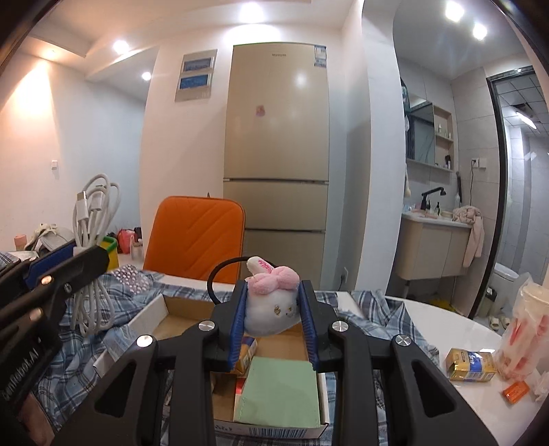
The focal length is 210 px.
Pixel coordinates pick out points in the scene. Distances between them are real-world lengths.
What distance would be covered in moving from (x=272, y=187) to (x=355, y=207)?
23.90 inches

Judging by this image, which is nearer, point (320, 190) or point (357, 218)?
point (320, 190)

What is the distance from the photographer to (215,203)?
0.52m

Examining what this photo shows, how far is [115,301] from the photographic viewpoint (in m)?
0.28

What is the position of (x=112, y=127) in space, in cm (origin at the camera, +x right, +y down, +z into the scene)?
(-235.6, -151.4, 209.2)

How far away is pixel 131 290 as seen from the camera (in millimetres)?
340

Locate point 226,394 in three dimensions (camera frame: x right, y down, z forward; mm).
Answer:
(-52, 181, 177)

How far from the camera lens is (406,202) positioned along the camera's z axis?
58.80 inches

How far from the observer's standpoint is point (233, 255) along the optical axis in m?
0.48

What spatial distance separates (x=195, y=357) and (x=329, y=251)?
165.4 cm

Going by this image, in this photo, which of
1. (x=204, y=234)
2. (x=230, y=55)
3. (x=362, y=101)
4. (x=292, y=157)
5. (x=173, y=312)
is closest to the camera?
(x=173, y=312)

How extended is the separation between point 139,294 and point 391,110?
1418 mm

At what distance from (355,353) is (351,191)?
1.45 meters

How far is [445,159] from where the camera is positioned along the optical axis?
1365 mm

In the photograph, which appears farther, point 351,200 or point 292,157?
point 351,200

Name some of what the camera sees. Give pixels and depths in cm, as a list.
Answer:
- plush bunny (271,305): 10.6 cm
- plaid-clothed table (429,309): 33.6 cm
- orange chair (196,237): 53.2 cm
- bathroom sink (434,220): 106.8 cm
- tall beige fridge (276,137): 96.1 cm
- open cardboard box (165,309): 29.9 cm

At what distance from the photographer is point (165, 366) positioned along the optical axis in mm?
62

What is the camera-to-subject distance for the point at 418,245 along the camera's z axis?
1118mm
